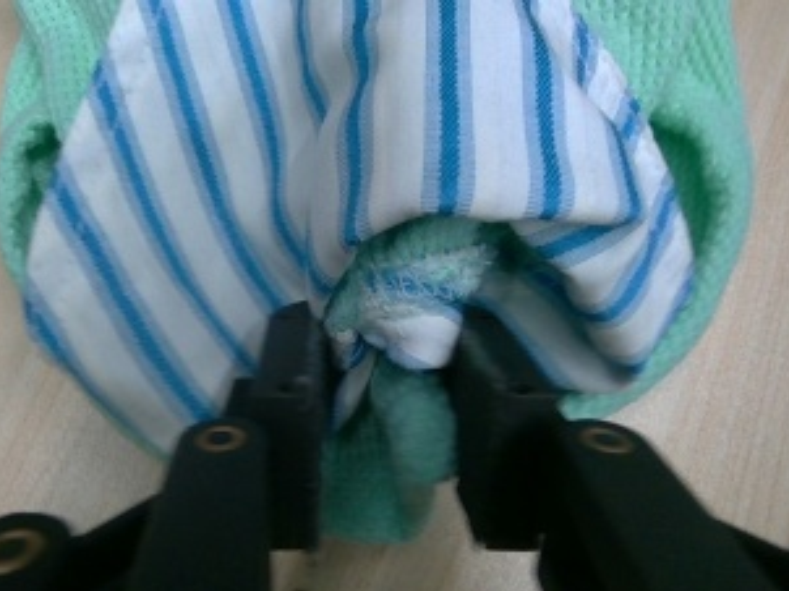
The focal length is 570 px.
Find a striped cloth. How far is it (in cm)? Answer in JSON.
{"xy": [299, 124], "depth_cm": 9.0}
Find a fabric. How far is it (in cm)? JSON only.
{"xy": [380, 438], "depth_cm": 9.0}
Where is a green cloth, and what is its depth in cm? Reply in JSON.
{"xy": [664, 35], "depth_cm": 8.6}
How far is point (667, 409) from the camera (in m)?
0.114
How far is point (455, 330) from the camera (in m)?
0.086
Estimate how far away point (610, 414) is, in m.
0.097
